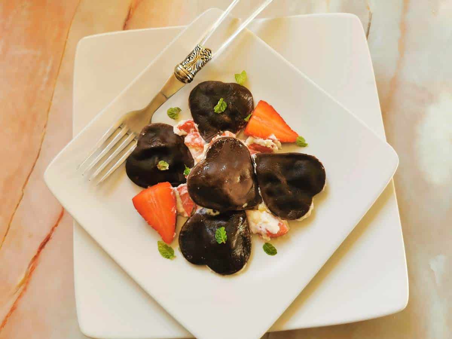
Q1. Give me the depth of the sliced strawberry at pixel (158,208).
A1. approximately 37.7 centimeters

Q2. Give me the depth of the heart-shaped chocolate ravioli at pixel (224,177).
A2. approximately 35.9 centimeters

Q3. Give me the depth of the engraved metal handle at pixel (192,64).
A3. approximately 38.4 centimeters

Q4. Give me the depth of the spot at pixel (413,171).
A4. approximately 42.5 centimeters

Q5. Give me the depth of the fork tine at pixel (107,147).
A5. approximately 38.5 centimeters

Q6. Give me the depth of the spot at pixel (162,37).
A6. approximately 40.8 centimeters

